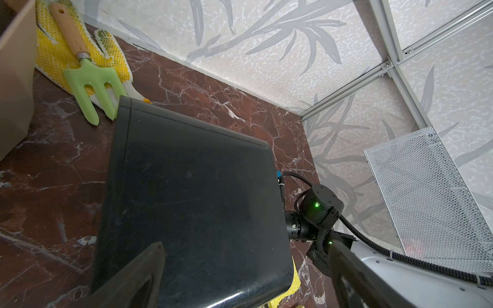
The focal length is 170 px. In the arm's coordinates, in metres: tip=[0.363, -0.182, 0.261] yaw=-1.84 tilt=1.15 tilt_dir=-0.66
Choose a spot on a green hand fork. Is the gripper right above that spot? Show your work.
Green hand fork: pixel (89, 75)
Going straight down, the gripper lands at: (193, 254)
Gap right in the image ≈ -0.143 m
Gap up in the image ≈ 0.242 m
Image right, in the arm's axes = (cos(yaw), sin(yaw)) = (cos(-1.84), sin(-1.84)) = (-0.266, -0.964)
Image up, in the arm's axes = (-sin(yaw), cos(yaw)) = (0.964, -0.266)
Move = gap right × image right + gap up × image up = -0.143 × (-0.266, -0.964) + 0.242 × (0.964, -0.266) = (0.271, 0.073) m
Target = tip + move = (0.363, -0.182) + (0.271, 0.073) = (0.634, -0.109) m
Length of the move = √(0.271² + 0.073²) = 0.281 m
Lined up (within 0.02 m)? 0.281 ≥ 0.02, so no
